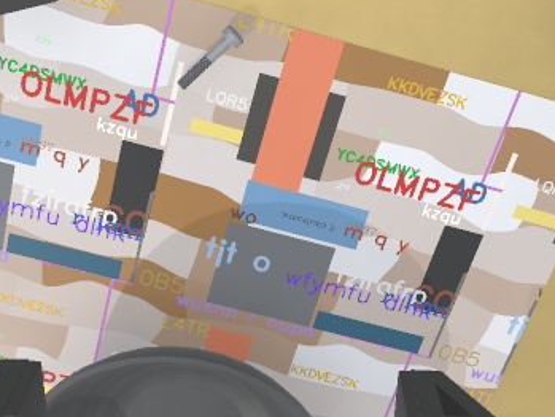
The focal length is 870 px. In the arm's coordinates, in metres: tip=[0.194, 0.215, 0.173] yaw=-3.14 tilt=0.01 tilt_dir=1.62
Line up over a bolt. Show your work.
Bolt: pixel (212, 56)
Where the gripper would land: (261, 56)
Offset right in the image ≈ -0.021 m
Offset up in the image ≈ 0.001 m
Image right, in the arm's axes = (cos(yaw), sin(yaw)) = (cos(-3.14), sin(-3.14)) = (-1.000, -0.002)
Image up, in the arm's axes = (-sin(yaw), cos(yaw)) = (0.002, -1.000)
Move = offset right * image right + offset up * image up = -0.021 * (-1.000, -0.002) + 0.001 * (0.002, -1.000) = (0.021, -0.001) m
Goal = tip + move = (0.194, 0.215) + (0.021, -0.001) = (0.215, 0.214) m
Length of the move = sqrt(0.021^2 + (-0.001)^2) = 0.021 m
Already lined up (within 0.02 m)? 0.021 >= 0.02, so no
